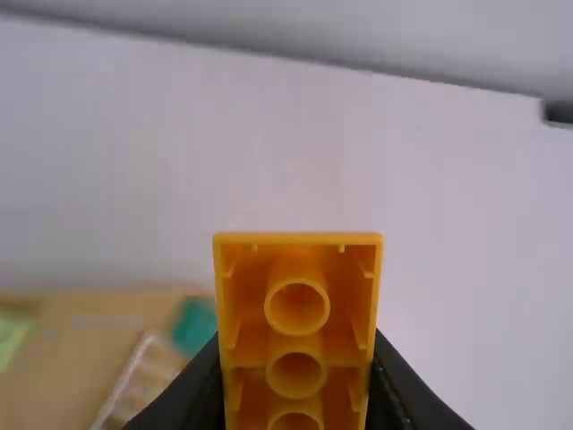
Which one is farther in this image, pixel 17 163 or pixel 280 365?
pixel 17 163

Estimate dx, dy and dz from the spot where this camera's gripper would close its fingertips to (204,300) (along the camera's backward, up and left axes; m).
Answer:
(-0.148, -0.023, 0.063)

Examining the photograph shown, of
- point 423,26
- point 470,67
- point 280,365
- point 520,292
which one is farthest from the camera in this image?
point 470,67

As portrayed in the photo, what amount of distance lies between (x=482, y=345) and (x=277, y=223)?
21.6 cm

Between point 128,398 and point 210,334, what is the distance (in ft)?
0.217

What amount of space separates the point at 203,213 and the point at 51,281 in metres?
0.111

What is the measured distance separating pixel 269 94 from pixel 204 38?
8.1 cm

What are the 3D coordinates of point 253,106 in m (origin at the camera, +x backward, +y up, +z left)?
(-0.289, 0.093, 0.033)

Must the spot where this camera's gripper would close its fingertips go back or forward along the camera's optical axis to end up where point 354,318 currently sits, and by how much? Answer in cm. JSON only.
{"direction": "back", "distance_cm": 2.3}

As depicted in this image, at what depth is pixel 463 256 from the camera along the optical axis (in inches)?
12.60

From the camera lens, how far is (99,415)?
22.0 centimetres

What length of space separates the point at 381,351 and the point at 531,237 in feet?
1.130

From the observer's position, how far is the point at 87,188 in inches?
9.78

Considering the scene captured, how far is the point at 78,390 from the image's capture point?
0.748ft

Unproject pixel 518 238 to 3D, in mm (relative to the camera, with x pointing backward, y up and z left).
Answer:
(-339, -20, -220)

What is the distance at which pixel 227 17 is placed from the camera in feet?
0.929

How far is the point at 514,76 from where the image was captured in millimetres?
373

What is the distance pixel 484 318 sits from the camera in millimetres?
317

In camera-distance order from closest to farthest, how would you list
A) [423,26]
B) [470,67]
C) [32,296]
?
[32,296] → [423,26] → [470,67]

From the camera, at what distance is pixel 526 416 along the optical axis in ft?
1.032

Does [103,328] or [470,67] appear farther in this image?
[470,67]

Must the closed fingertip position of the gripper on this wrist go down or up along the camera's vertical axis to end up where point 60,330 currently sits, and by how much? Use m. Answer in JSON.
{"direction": "down", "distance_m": 0.039}

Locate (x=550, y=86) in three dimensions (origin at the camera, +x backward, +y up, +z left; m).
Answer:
(-0.393, 0.150, -0.291)

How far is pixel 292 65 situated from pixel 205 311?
0.215 metres

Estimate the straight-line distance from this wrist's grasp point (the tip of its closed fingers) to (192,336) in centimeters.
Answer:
15.7

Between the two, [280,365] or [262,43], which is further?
[262,43]

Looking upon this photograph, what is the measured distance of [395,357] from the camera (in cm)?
7.3
